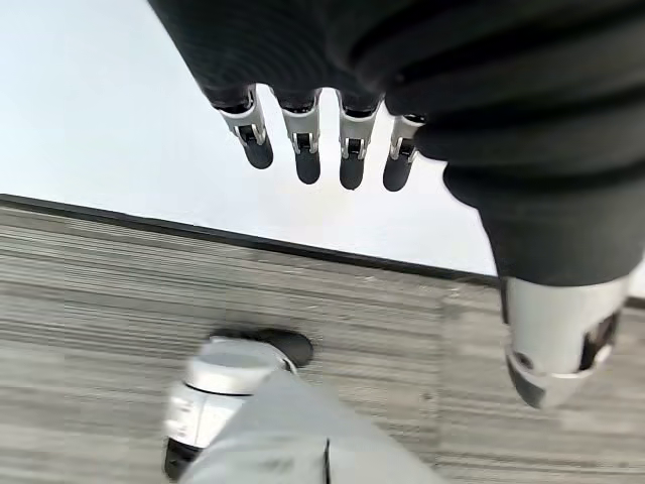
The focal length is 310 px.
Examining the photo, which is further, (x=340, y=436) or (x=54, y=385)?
(x=54, y=385)

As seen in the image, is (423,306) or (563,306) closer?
(563,306)

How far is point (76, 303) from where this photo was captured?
518 mm

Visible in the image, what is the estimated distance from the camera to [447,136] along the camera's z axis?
0.07 meters

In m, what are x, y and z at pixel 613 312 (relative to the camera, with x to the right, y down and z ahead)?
(0.086, 0.016, 0.095)

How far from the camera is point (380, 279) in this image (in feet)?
1.99

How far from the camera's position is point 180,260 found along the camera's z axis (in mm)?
553

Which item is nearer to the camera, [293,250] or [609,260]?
[609,260]

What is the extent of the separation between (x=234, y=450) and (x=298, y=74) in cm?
18.3

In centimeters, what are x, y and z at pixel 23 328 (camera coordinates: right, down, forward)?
(-48.2, 11.1, 50.2)

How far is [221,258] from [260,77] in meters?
0.52

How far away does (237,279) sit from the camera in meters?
0.56

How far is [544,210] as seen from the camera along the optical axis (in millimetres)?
69

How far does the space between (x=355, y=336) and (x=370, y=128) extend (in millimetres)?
478

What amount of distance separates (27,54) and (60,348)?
0.42 meters

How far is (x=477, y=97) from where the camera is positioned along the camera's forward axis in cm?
6.0

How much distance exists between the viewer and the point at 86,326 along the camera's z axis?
51.5cm

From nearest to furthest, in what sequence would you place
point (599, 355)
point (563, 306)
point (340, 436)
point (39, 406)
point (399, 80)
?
point (399, 80)
point (563, 306)
point (599, 355)
point (340, 436)
point (39, 406)

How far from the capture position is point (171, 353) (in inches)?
20.74

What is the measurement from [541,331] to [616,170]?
6.4 centimetres

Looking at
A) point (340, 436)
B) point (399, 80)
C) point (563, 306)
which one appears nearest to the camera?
point (399, 80)

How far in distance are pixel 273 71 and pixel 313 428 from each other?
18.5cm

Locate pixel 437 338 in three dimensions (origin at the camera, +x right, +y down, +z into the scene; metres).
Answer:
(0.210, 0.152, 0.604)
